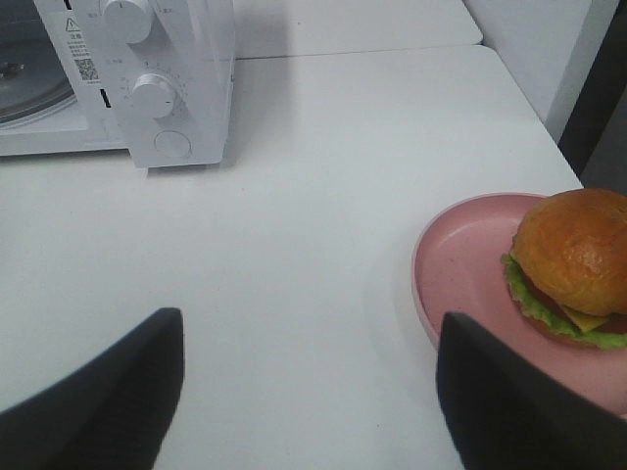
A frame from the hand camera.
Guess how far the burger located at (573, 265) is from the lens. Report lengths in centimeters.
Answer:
33.7 centimeters.
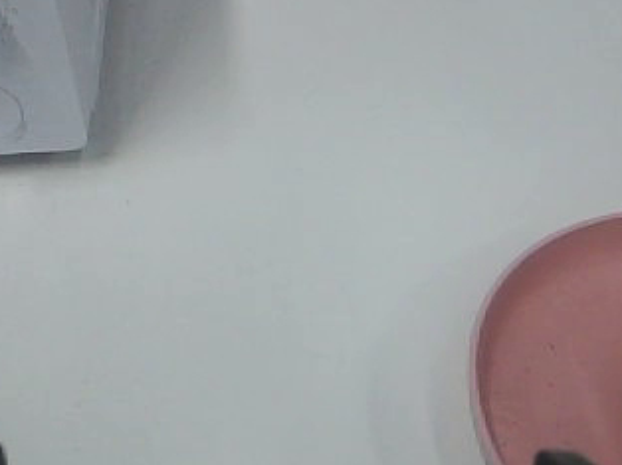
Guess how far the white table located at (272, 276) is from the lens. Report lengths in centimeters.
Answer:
46.5 centimeters.
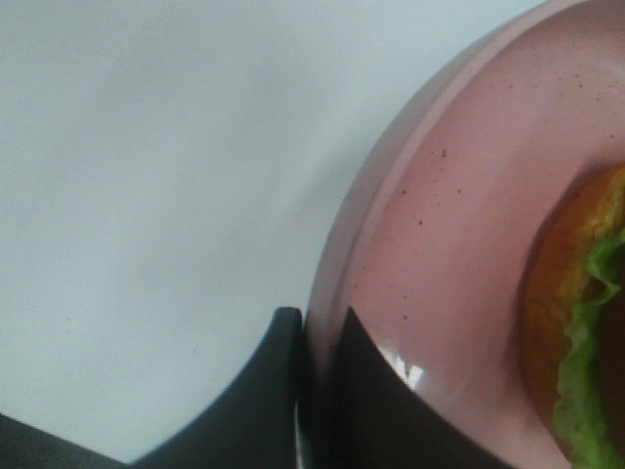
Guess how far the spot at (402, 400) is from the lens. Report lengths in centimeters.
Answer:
7.9 centimeters.
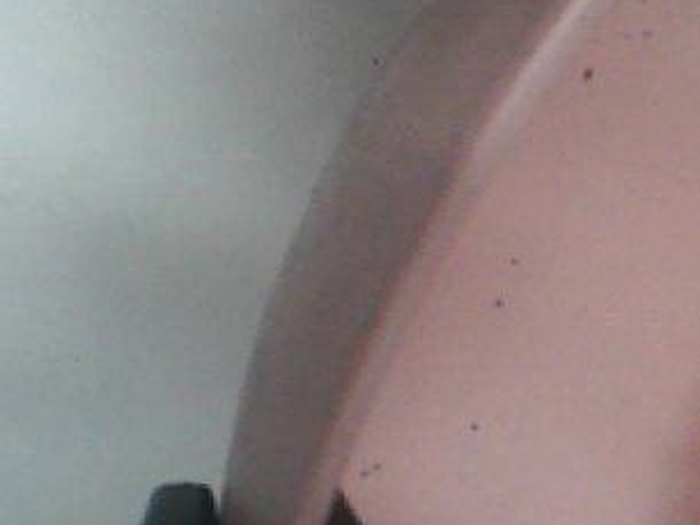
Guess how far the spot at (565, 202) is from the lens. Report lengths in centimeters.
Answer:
12.6 centimeters.
